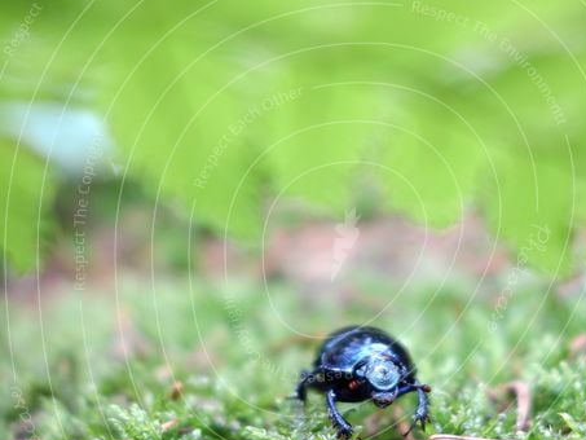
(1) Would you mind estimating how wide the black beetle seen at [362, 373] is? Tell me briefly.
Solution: The black beetle seen at [362, 373]: about 1.3 cm.
